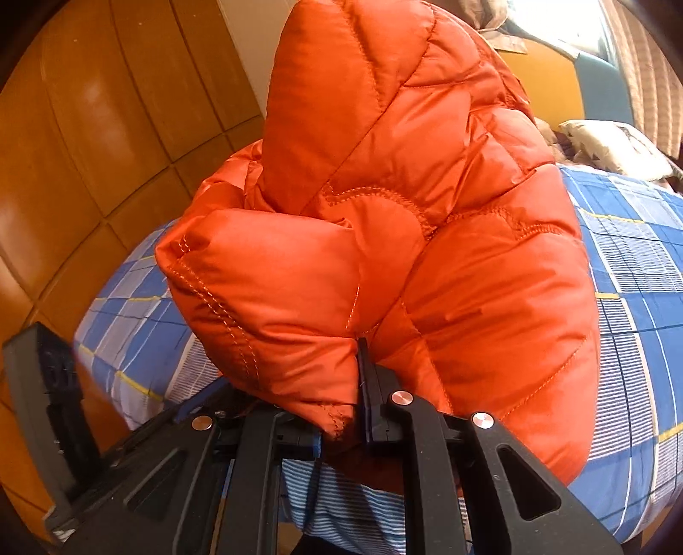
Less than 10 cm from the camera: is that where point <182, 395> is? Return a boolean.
False
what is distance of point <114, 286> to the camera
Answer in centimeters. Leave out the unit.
54.7
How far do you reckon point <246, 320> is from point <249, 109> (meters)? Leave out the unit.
1.607
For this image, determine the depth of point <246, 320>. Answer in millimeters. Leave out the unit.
66
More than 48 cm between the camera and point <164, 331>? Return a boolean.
False
